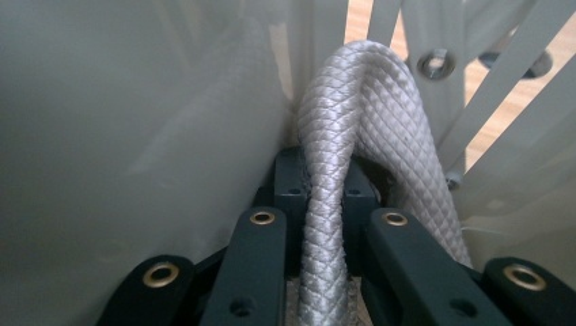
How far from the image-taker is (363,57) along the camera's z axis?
89mm

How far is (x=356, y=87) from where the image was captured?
9.1 centimetres

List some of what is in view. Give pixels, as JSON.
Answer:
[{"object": "white rope", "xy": [340, 136]}]

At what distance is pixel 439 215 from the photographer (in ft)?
0.315

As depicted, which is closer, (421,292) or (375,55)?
(421,292)

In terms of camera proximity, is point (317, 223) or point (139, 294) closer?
point (139, 294)

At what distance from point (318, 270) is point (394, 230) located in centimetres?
2.2

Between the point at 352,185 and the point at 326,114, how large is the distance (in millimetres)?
22

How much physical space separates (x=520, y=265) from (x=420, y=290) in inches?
1.00

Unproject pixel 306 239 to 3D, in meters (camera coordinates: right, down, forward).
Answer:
(0.005, 0.020, 0.079)

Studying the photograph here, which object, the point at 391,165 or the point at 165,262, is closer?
the point at 165,262

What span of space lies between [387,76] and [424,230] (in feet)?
0.160

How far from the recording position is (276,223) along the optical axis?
0.070 meters

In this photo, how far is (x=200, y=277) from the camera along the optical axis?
6.4cm

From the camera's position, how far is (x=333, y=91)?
0.089 meters

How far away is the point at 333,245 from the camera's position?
0.077 metres

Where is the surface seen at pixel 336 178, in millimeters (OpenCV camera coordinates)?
(14, 4, 83)

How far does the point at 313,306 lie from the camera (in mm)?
73
